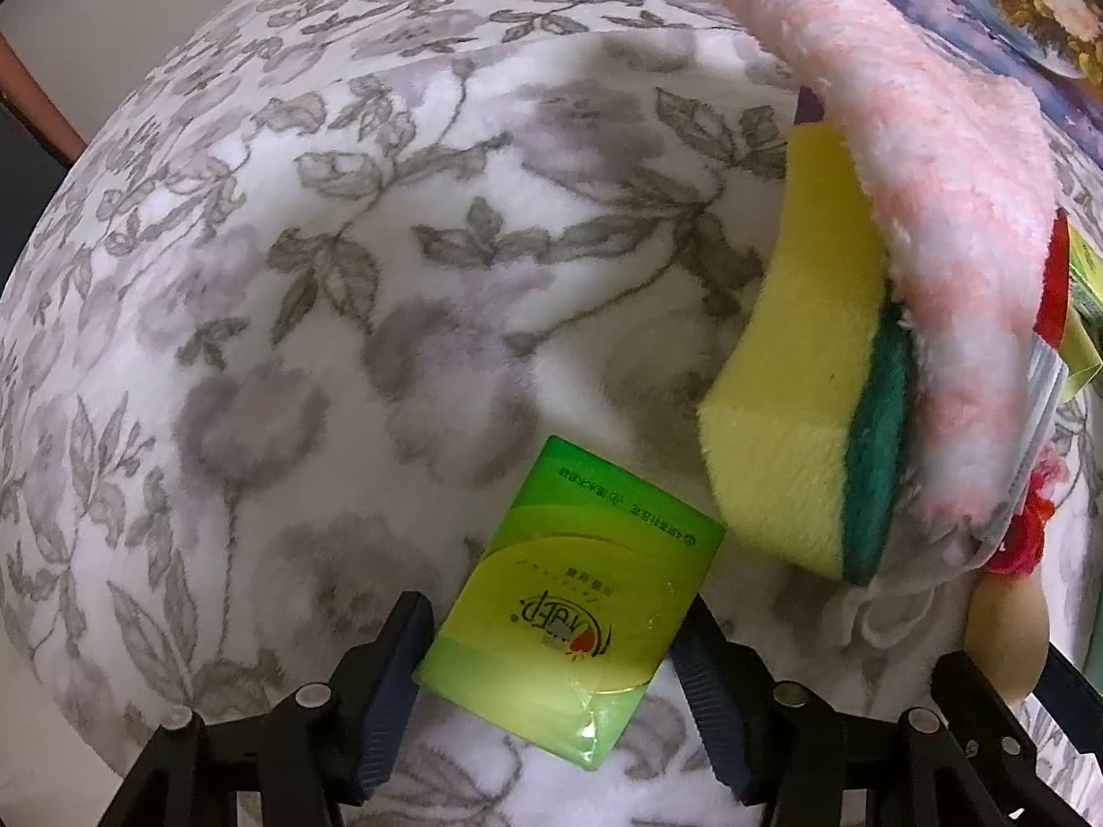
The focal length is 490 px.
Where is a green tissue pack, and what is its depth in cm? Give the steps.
Location: (575, 607)
Opposite edges: (483, 557), (667, 655)
Size in the image = √((667 − 483)² + (655 − 557)²) = 208 px
True size ≈ 4.4 cm
Depth = focal length × true size ÷ size in the image = 490 × 4.4 ÷ 208 = 10.4 cm
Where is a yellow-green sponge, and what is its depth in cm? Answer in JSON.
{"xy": [800, 407], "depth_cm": 6.1}
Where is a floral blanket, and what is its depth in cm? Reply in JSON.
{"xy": [271, 328], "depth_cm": 14.4}
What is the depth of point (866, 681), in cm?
11.2
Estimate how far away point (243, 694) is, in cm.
12.4
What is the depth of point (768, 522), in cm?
7.5
